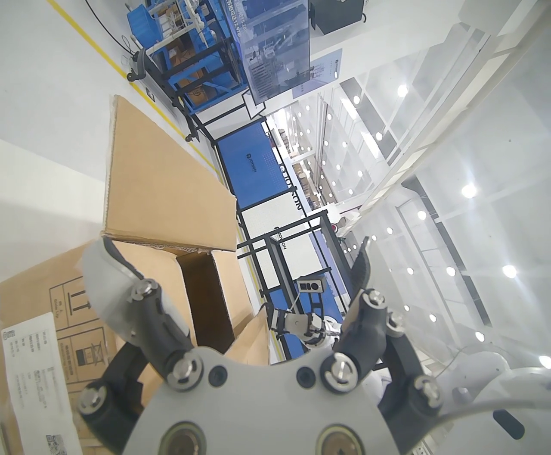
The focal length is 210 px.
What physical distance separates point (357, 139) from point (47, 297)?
5.842 m

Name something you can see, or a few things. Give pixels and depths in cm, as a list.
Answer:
- box (163, 189): 21.2 cm

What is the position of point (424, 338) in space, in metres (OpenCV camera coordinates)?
(4.134, 2.743, 5.031)

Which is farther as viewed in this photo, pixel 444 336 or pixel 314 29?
pixel 444 336

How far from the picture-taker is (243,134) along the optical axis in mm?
3665

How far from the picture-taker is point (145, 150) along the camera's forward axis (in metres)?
0.189

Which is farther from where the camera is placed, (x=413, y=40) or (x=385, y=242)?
(x=385, y=242)

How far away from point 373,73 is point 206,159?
3673mm

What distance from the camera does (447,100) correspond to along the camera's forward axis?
3.297 metres

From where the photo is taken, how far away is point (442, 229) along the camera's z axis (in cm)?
436.1

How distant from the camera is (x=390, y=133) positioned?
4392 mm

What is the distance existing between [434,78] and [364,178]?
8.244 feet

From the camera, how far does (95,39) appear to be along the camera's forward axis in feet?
4.882

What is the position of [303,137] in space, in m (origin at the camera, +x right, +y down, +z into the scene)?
(1.098, -2.553, 5.579)

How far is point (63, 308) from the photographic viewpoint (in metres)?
0.136

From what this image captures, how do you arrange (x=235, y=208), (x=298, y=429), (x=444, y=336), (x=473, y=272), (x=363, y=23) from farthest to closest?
(x=444, y=336)
(x=473, y=272)
(x=363, y=23)
(x=235, y=208)
(x=298, y=429)

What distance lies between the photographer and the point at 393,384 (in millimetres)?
70

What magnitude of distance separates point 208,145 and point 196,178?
3610mm
